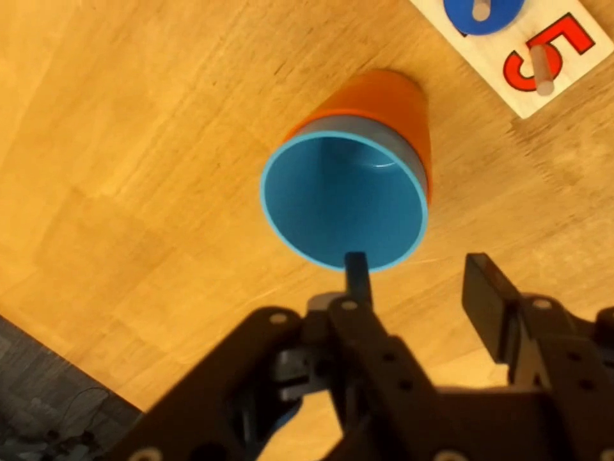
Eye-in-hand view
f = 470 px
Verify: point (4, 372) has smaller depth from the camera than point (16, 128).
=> No
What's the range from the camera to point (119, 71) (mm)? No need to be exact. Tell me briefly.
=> Approximately 330 mm.
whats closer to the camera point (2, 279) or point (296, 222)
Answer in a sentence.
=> Point (296, 222) is nearer the lens.
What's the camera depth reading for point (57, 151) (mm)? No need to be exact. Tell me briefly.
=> 394 mm from the camera.
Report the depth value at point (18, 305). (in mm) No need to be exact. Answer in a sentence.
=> The depth is 566 mm.
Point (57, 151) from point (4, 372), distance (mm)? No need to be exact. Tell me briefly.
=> Straight line: 2894 mm.
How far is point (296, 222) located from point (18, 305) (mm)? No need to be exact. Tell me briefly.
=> Approximately 463 mm.
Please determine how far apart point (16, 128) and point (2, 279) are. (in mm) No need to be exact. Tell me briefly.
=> Around 225 mm, point to point.
